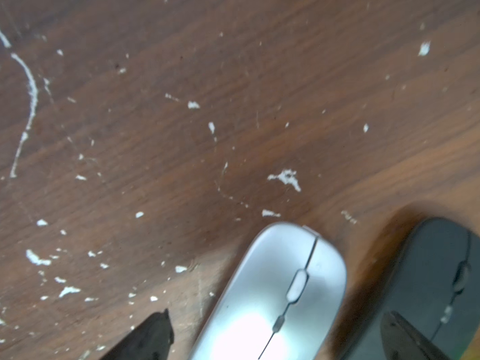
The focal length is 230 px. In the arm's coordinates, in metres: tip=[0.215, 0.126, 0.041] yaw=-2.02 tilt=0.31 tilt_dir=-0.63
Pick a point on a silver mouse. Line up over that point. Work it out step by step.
Silver mouse: at (262, 351)
Where the gripper would land: (268, 298)
Gap right in the picture ≈ -0.003 m
Gap up in the picture ≈ -0.028 m
Picture right, in the arm's axes = (cos(yaw), sin(yaw)) = (cos(-2.02), sin(-2.02)) = (-0.434, -0.901)
Picture up, in the arm's axes = (-sin(yaw), cos(yaw)) = (0.901, -0.434)
Move = gap right × picture right + gap up × picture up = -0.003 × (-0.434, -0.901) + (-0.028) × (0.901, -0.434) = (-0.024, 0.015) m
New position = tip + move = (0.215, 0.126) + (-0.024, 0.015) = (0.191, 0.141) m
Distance to move = √((-0.024)² + 0.015²) = 0.028 m
Lined up already (within 0.02 m)? 0.028 ≥ 0.02, so no
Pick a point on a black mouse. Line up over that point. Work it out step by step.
Black mouse: at (438, 275)
Where the gripper would land: (268, 298)
Gap right in the picture ≈ 0.090 m
Gap up in the picture ≈ 0.010 m
Picture right, in the arm's axes = (cos(yaw), sin(yaw)) = (cos(-2.02), sin(-2.02)) = (-0.434, -0.901)
Picture up, in the arm's axes = (-sin(yaw), cos(yaw)) = (0.901, -0.434)
Move = gap right × picture right + gap up × picture up = 0.090 × (-0.434, -0.901) + 0.010 × (0.901, -0.434) = (-0.030, -0.085) m
New position = tip + move = (0.215, 0.126) + (-0.030, -0.085) = (0.185, 0.041) m
Distance to move = √((-0.030)² + (-0.085)²) = 0.090 m
Lined up already (within 0.02 m)? 0.090 ≥ 0.02, so no
